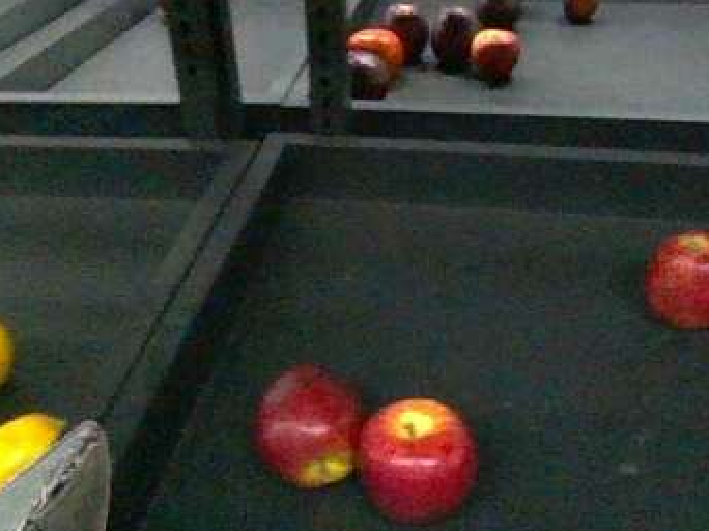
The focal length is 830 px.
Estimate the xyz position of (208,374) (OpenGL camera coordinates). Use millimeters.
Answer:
(-129, -96, -735)

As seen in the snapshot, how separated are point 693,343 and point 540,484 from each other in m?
0.230

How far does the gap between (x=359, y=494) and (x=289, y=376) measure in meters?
0.110

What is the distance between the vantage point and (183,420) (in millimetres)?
678

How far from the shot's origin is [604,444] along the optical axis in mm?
649

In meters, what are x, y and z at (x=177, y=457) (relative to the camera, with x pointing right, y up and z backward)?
(-0.140, -0.152, -0.656)

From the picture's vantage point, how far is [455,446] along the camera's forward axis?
58.4 cm

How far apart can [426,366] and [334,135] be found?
37.7 centimetres

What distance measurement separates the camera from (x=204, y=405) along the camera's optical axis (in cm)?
70.4

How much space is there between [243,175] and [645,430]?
507 millimetres

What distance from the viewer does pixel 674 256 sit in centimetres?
76.9

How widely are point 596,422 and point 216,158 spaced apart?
53.7 centimetres

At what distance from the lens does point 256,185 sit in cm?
90.2

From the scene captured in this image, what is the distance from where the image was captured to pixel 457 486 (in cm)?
57.9

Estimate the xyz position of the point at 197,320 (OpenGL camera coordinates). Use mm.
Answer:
(-133, -47, -709)

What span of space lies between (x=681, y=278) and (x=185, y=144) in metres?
0.582

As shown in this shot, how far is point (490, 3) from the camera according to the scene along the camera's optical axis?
4.880 feet

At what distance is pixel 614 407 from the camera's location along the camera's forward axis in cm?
68.0
